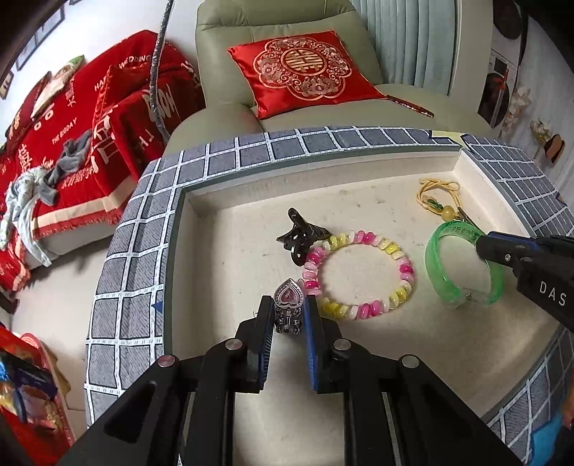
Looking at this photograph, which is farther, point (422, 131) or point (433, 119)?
point (433, 119)

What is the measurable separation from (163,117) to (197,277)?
823 millimetres

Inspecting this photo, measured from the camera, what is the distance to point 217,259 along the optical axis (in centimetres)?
15.6

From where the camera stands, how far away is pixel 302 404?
0.098m

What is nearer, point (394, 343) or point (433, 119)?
point (394, 343)

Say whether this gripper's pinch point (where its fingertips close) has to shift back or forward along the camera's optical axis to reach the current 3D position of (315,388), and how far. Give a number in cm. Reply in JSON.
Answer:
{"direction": "back", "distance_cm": 6.8}

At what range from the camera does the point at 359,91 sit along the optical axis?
1.783ft

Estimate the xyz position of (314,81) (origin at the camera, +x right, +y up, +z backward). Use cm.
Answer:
(7.3, 48.3, -52.0)

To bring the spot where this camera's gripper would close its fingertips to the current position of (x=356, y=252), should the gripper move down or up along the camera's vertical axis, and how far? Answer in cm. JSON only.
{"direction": "up", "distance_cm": 2.9}

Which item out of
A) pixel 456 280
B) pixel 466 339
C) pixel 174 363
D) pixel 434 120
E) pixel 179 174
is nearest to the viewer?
pixel 174 363

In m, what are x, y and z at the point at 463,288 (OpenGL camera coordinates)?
(0.126, -0.031, -0.122)

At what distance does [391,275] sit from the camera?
0.447 ft

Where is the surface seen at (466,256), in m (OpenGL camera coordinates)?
(0.142, -0.009, -0.136)

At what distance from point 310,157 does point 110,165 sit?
26.04 inches

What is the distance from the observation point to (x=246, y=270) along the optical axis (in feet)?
0.490

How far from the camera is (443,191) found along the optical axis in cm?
17.8

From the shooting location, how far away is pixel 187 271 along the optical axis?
138mm

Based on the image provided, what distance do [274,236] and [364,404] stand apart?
13.1 cm

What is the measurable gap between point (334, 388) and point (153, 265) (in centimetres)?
17.0

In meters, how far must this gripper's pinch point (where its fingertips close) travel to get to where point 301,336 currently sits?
0.022

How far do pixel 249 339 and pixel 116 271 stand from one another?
6.56 inches

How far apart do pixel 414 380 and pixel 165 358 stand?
0.084 metres

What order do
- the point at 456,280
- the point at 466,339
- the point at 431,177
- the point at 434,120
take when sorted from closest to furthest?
the point at 466,339 → the point at 456,280 → the point at 431,177 → the point at 434,120

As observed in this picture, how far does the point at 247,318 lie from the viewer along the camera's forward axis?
13.0 cm

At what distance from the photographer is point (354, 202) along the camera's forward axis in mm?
176

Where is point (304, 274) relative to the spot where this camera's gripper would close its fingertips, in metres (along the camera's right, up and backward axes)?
(0.009, 0.017, -0.009)
